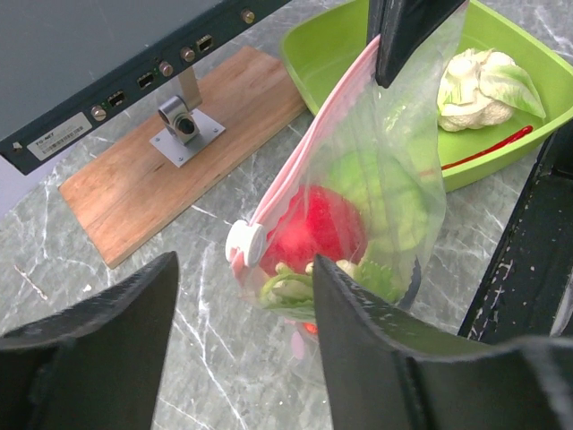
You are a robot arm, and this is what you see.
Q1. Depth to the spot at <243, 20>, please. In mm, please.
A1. 353 mm.

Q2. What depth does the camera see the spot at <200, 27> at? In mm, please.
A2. 326 mm.

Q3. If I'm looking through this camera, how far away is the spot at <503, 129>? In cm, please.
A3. 48.7 cm.

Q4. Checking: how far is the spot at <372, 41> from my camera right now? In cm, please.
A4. 20.6 cm.

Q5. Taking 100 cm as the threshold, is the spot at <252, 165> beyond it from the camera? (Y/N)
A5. N.

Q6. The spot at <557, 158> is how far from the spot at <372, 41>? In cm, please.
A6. 38.8 cm.

